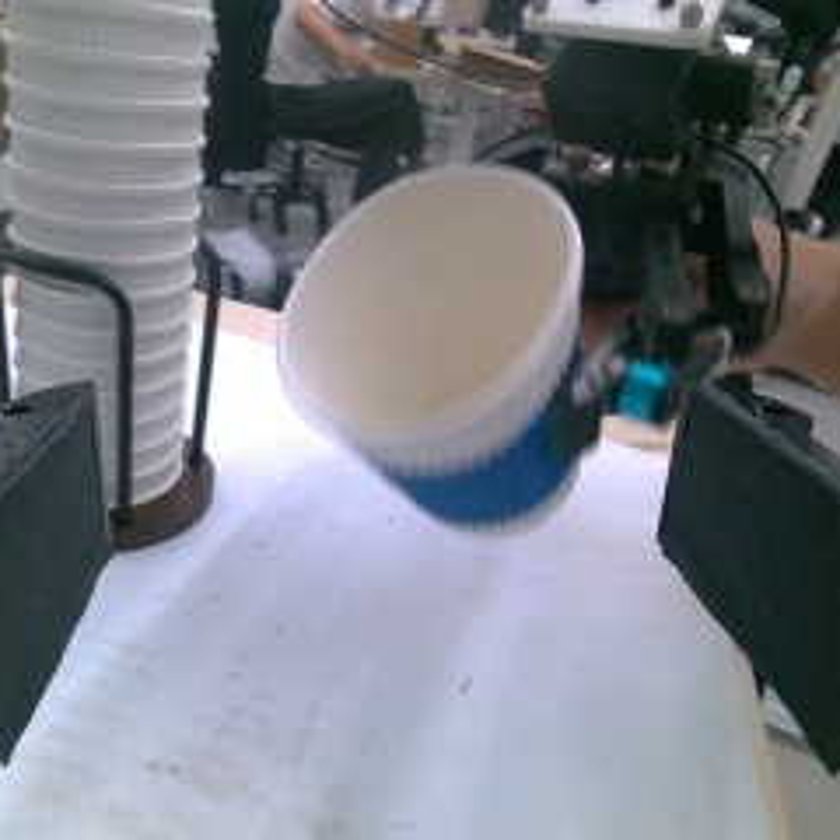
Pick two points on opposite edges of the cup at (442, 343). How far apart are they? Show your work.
Actual size ≈ 7.2 cm
Edge pixels: (280, 336), (574, 350)
Size in the image = √((574 − 280)² + (350 − 336)²) = 294 px
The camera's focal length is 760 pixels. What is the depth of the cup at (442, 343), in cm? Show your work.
Depth = focal length × actual size / size in the image = 760 × 7.2 / 294 = 18.6 cm
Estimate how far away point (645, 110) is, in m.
0.215
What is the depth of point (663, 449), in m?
0.518
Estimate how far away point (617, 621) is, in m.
0.353
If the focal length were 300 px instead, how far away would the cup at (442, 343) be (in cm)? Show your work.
Depth = focal length × actual size / size in the image = 300 × 7.2 / 294 = 7.3 cm
